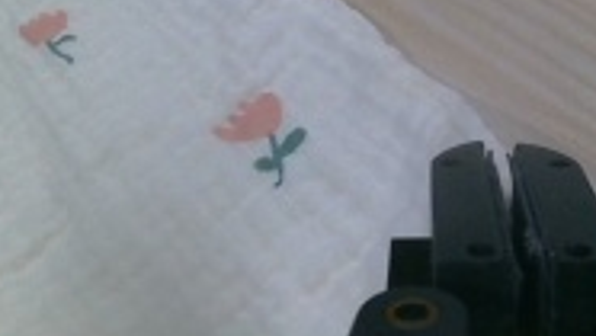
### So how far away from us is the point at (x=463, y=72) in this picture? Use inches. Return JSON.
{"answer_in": 6.3}

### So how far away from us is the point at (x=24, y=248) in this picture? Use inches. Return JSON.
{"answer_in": 7.1}

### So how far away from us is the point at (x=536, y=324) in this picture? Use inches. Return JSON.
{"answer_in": 3.0}

